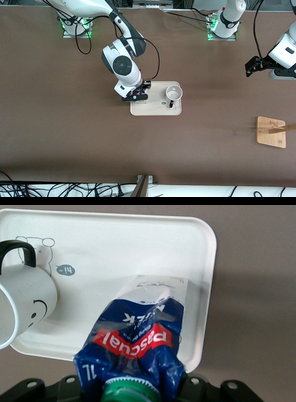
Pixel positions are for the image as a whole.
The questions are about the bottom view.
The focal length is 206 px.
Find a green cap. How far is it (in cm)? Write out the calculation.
Pixel: (130, 398)
Opposite edges: (102, 397), (158, 397)
Apparent size = 158 - 102 = 56 px
Physical size ~ 2.6 cm
Depth = focal length * physical size / apparent size = 206 * 2.6 / 56 = 9.6 cm
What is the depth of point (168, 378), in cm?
9.7
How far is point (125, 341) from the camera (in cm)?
11.7
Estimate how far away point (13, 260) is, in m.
0.29
